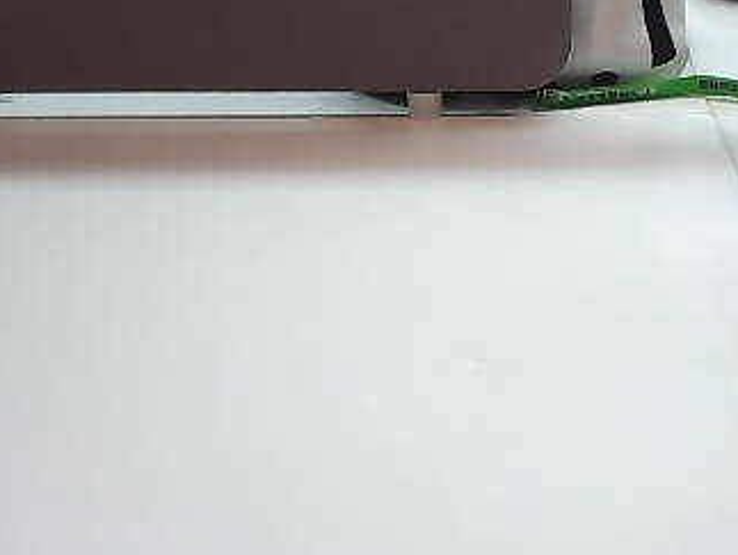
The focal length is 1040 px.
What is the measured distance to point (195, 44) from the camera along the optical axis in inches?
27.95

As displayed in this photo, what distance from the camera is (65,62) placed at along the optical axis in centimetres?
72.9

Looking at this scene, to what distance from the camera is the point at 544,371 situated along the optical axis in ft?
1.41

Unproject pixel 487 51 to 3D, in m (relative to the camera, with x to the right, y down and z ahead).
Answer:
(0.078, -0.151, 0.685)

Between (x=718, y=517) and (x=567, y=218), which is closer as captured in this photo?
(x=718, y=517)

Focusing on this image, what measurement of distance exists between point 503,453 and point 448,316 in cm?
10.5

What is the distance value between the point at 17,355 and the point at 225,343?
0.09 metres

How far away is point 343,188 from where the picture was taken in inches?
24.23

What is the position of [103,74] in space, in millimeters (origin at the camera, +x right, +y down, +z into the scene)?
(-176, -137, 729)

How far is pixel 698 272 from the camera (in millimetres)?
494

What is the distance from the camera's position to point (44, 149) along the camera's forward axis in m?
0.70

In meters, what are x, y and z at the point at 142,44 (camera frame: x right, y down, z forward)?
(-0.148, -0.155, 0.715)

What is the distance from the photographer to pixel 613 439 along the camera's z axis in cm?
38.5

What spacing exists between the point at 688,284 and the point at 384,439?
0.591 ft

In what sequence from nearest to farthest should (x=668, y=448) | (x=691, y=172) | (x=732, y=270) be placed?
(x=668, y=448), (x=732, y=270), (x=691, y=172)

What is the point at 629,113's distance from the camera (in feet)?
2.31

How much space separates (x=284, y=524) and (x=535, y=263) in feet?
0.69

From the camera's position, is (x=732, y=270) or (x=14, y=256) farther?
(x=14, y=256)

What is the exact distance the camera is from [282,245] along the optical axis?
555 mm

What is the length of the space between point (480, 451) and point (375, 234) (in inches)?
7.75

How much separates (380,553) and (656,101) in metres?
0.48

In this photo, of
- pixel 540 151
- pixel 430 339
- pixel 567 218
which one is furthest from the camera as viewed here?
pixel 540 151
